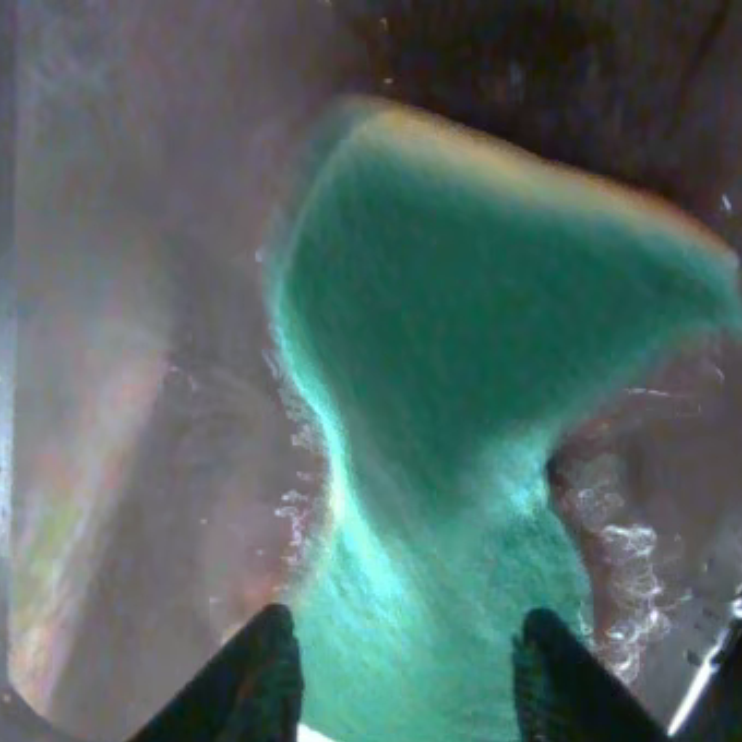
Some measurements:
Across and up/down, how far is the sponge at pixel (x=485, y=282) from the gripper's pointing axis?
Right by 0.012 metres, then up by 0.043 metres.
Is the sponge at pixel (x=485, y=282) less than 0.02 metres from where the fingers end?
No.
